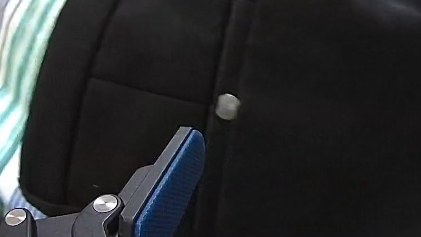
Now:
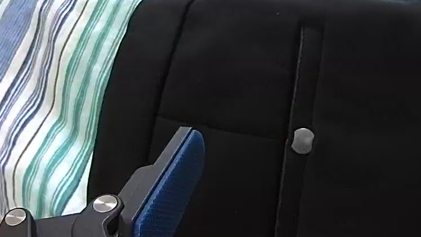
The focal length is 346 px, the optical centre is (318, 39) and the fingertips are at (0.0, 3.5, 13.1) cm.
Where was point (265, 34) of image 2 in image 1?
[199, 2]
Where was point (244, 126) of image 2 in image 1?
[171, 90]
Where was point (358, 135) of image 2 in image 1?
[283, 105]
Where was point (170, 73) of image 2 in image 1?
[106, 37]
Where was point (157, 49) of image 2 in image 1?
[95, 14]
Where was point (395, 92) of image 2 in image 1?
[323, 65]
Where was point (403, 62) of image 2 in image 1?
[333, 37]
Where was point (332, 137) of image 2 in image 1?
[258, 105]
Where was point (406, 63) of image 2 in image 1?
[336, 38]
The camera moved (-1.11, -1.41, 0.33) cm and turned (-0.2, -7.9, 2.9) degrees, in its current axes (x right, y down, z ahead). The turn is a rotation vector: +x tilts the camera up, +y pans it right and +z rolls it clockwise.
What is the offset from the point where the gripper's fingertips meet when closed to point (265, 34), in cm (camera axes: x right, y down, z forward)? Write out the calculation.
Match in image 1: (199, 2)
Lens distortion: small
Corrected for the turn = (199, 2) rotated by (0.2, 7.9, -2.9) degrees = (249, 7)
Shift in y = 7 - 34 = -27 px
Pixels from centre = 7 - 39 = -32 px
Depth = (focal length * move down - pixels from centre * move ahead) / shift = (346 * (-1.41) - (-32) * 0.33) / (-27) = (-487.86 - (-10.56)) / (-27) = -477.3 / (-27) = 17.7 cm
Right of the camera = (x - centre x) * depth / focal length = (265 - 318) * 17.7 / 346 = -2.7 cm
Down from the camera = (y - centre y) * depth / focal length = (34 - 39) * 17.7 / 346 = -0.3 cm
From the fingertips = (right, down, depth) - fingertips = (-2.7, -0.3, 17.7) - (0.0, 3.5, 13.1) = (-2.7, -3.8, 4.6) cm
Between the fingers? no
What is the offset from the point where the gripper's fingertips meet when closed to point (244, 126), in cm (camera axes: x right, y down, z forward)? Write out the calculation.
Match in image 1: (171, 90)
Lens distortion: large, but it has little effect on this depth
Corrected for the turn = (171, 90) rotated by (0.2, 7.9, -2.9) degrees = (227, 92)
Shift in y = 92 - 126 = -34 px
Pixels from centre = 92 - 39 = 53 px
Depth = (focal length * move down - pixels from centre * move ahead) / shift = (346 * (-1.41) - 53 * 0.33) / (-34) = (-487.86 - 17.49) / (-34) = -505.35 / (-34) = 14.9 cm
Right of the camera: about -3.3 cm
Down from the camera: about 3.9 cm
From the fingertips = (right, down, depth) - fingertips = (-3.3, 3.9, 14.9) - (0.0, 3.5, 13.1) = (-3.3, 0.4, 1.8) cm
Between the fingers? no
